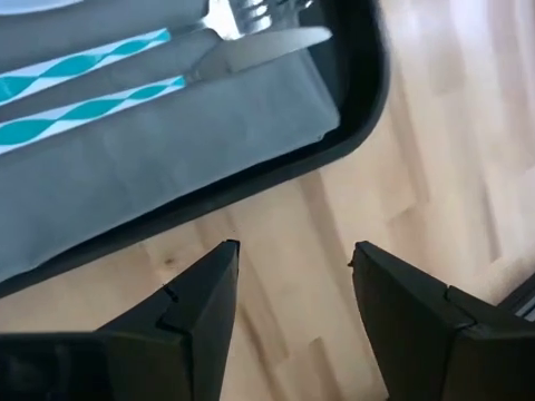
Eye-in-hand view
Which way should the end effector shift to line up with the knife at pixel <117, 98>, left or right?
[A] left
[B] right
A
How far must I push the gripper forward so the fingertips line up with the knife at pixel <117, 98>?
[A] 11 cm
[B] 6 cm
A
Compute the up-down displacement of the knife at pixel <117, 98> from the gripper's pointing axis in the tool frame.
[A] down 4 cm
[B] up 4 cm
B
